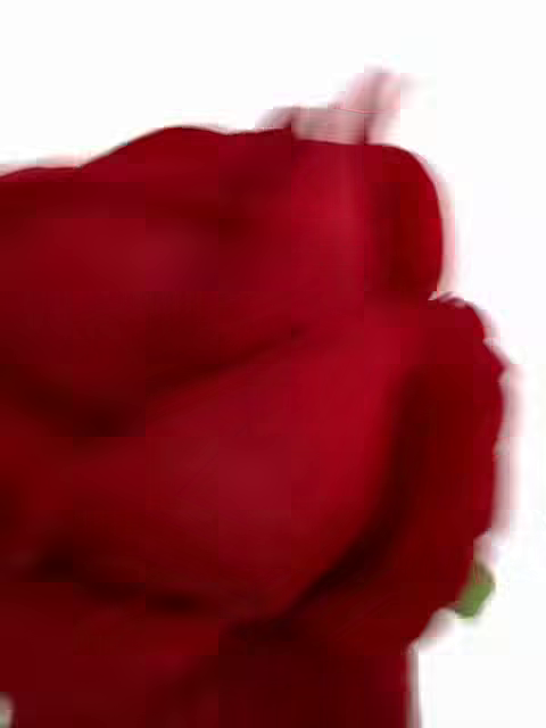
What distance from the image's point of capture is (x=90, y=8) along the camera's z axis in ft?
0.294

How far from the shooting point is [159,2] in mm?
91
